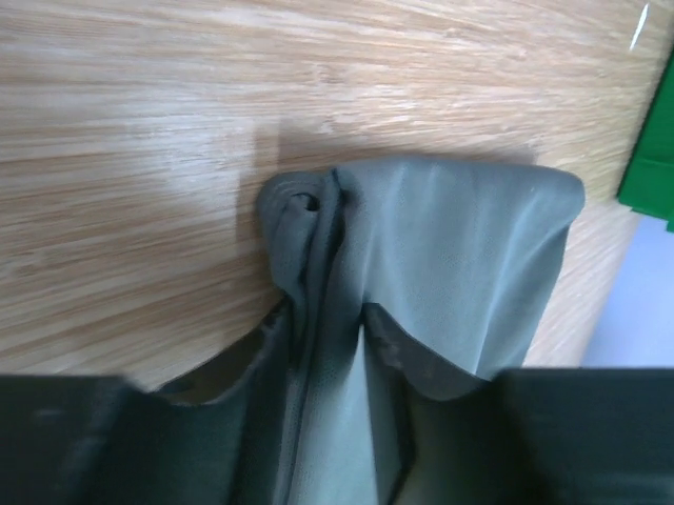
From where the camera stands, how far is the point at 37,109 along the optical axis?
8.1cm

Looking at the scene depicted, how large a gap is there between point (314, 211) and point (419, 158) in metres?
0.059

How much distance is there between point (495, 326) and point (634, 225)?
448mm

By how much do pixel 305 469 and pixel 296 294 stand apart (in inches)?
2.72

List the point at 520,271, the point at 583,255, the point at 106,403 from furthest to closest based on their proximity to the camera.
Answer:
the point at 583,255, the point at 520,271, the point at 106,403

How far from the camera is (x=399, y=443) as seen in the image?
6.2cm

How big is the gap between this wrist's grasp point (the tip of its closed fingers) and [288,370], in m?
0.028

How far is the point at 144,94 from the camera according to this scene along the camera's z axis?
9.3cm

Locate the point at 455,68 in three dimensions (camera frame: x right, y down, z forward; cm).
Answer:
(4.8, -7.6, 16.7)

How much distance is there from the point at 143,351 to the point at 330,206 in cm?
6.9

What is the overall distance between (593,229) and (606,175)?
65 millimetres

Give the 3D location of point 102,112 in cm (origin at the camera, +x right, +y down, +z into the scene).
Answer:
(-5.1, -3.1, 8.9)

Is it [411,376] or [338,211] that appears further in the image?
[338,211]

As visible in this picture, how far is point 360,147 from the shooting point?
5.79 inches

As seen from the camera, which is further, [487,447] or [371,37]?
[371,37]

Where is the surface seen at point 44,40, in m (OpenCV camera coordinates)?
(-0.056, -0.041, 0.078)

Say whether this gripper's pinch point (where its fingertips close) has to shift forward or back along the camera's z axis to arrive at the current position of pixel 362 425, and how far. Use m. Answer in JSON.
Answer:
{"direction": "forward", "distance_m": 0.020}

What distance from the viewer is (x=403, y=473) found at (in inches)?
2.65

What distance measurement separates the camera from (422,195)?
16.2 cm

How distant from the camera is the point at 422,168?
0.520ft

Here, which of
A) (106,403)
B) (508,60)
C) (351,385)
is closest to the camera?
(106,403)

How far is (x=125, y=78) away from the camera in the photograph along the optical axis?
0.294 feet

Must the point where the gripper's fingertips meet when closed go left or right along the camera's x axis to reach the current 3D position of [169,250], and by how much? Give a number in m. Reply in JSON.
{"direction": "left", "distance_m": 0.043}

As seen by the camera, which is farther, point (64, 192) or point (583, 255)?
point (583, 255)

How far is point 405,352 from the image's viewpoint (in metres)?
0.093

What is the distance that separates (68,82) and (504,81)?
182mm

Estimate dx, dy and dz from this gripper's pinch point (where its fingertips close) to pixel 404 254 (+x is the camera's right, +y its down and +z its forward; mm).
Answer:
(30, -19, 17)
